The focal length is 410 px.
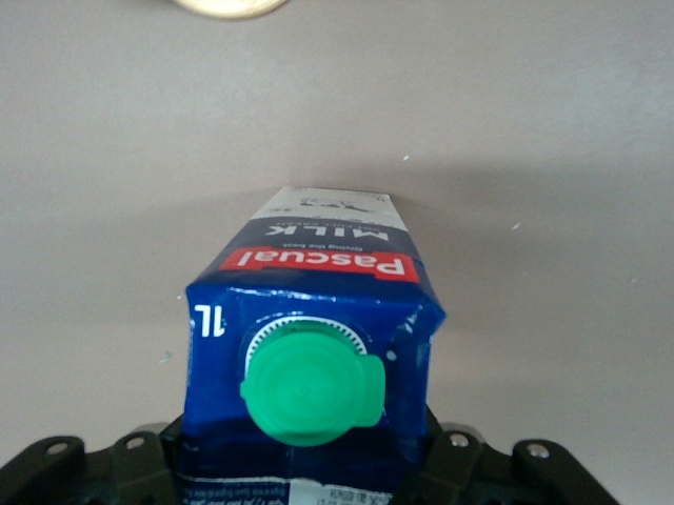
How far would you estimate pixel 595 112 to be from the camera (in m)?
0.28

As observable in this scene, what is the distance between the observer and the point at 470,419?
1.143 ft

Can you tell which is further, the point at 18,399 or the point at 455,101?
the point at 18,399

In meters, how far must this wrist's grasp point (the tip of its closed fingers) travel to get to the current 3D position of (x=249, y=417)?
0.06

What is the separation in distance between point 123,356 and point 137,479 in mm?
286

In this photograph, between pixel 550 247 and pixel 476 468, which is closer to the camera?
pixel 476 468

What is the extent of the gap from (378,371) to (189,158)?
0.793 feet

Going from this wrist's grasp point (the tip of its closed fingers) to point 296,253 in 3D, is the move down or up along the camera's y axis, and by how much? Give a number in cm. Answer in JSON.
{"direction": "up", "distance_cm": 6.4}

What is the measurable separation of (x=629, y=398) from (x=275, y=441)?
350 mm

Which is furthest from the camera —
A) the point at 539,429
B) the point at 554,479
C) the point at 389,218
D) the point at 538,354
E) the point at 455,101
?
the point at 539,429

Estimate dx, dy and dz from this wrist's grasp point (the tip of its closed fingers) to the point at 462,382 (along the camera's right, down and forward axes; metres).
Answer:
(0.112, 0.042, 0.174)

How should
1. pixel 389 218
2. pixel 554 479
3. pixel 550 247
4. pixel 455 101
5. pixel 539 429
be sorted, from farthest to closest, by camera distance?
pixel 539 429
pixel 550 247
pixel 455 101
pixel 389 218
pixel 554 479

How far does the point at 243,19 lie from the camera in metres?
0.27

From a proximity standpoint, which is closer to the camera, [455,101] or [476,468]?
[476,468]

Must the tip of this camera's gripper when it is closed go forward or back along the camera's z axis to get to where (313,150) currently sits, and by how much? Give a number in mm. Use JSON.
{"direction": "forward", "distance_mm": 124}

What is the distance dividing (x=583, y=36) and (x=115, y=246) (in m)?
0.36

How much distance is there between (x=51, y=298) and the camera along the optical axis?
1.072 feet

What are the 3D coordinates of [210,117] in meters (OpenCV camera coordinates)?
(-0.091, -0.098, 0.284)

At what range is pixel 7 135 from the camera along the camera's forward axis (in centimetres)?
29.1

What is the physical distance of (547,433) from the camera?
0.35 meters

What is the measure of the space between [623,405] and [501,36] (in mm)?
310

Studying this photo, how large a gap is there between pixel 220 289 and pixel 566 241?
280 millimetres

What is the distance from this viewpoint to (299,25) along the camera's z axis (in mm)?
266

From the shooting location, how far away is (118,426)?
36.1 cm

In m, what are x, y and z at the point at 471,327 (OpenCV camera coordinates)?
(0.104, 0.056, 0.324)

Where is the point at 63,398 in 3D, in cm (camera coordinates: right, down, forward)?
(-24.3, 12.4, 35.4)

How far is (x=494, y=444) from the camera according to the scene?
35.5cm
